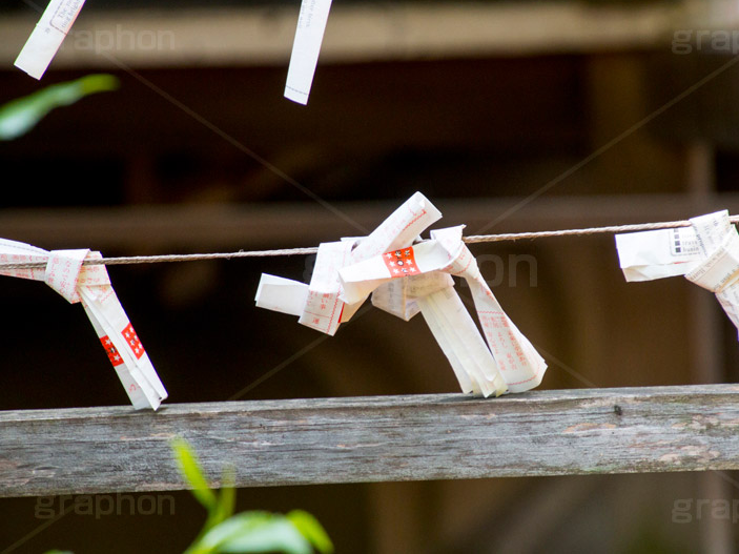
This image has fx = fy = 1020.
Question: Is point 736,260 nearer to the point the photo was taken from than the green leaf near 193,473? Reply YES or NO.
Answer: NO

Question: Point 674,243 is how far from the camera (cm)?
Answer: about 56.0 cm

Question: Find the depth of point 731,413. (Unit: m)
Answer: about 0.562 m

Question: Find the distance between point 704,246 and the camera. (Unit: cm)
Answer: about 55.9 cm

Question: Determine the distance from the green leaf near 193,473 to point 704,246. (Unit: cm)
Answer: about 31.4 cm

